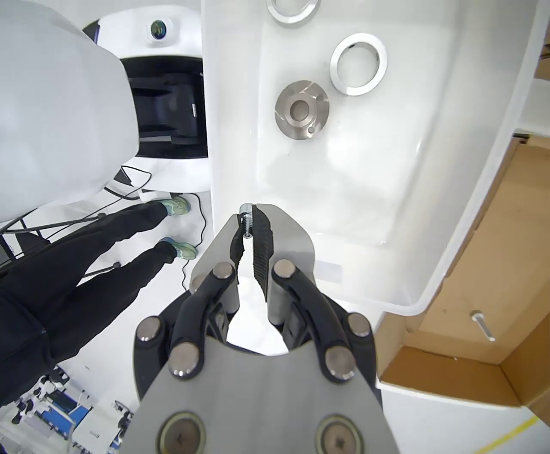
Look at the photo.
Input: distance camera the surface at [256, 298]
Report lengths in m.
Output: ~0.367 m
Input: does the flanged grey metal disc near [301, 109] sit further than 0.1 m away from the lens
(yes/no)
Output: Yes
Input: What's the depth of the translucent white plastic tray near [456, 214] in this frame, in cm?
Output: ~14.0 cm
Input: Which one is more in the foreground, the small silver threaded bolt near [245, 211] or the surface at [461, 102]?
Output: The small silver threaded bolt near [245, 211]
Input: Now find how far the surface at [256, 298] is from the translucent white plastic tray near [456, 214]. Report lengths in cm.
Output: ~30.9 cm
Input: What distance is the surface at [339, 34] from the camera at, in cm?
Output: ~18.2 cm
